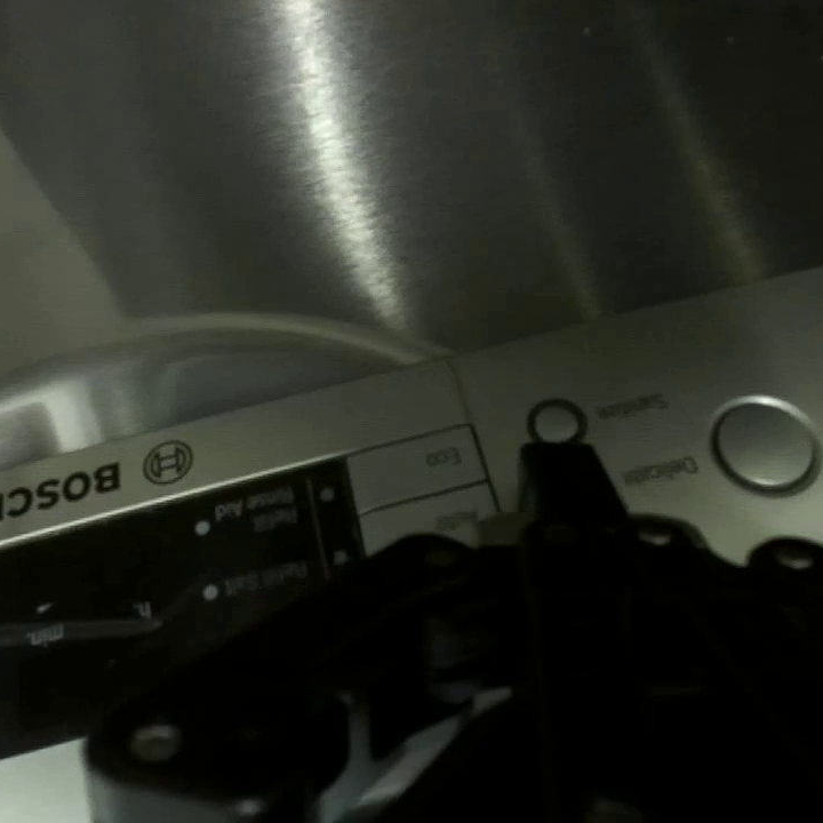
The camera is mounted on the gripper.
A grasp on the larger round silver button seen at (765, 442) requires a jaw opening of about 2.3 cm.
Out of the linkage seen at (281, 650) and the larger round silver button seen at (765, 442), the one further from the camera is the larger round silver button.
Relative to the camera, the glossy black display strip seen at (53, 640) sits at a depth of 17.7 cm.
Seen from the camera, the small round silver button seen at (556, 422) lies at a depth of 18.7 cm.
